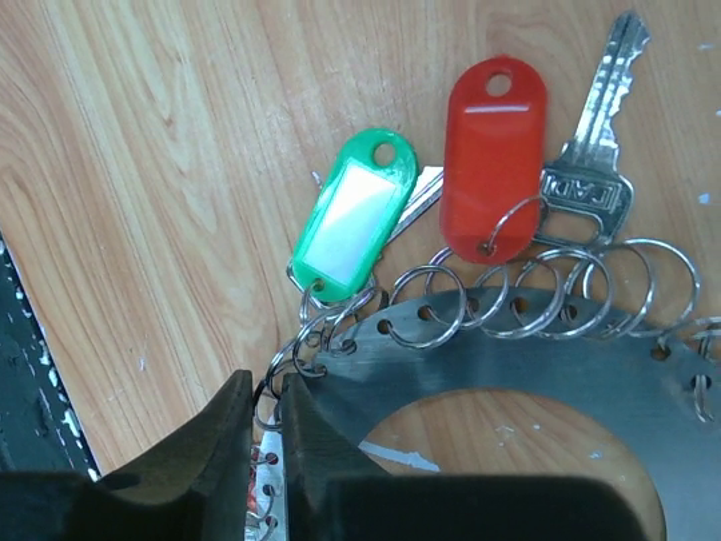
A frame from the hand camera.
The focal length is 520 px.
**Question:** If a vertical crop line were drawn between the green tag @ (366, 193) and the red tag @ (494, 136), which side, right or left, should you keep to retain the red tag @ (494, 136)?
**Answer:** right

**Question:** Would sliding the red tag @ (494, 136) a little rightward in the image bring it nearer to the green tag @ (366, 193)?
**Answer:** no

